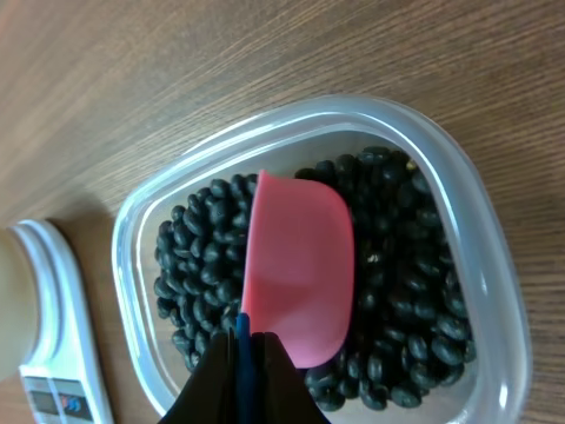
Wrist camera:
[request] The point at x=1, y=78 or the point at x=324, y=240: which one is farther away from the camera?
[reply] The point at x=1, y=78 is more distant.
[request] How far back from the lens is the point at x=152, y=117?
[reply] 26.9 centimetres or so.
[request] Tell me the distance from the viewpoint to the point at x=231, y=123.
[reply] Depth: 22.8 centimetres.
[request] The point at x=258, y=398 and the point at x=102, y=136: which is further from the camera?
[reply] The point at x=102, y=136 is farther.
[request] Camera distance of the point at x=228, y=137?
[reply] 14.0 centimetres or so.
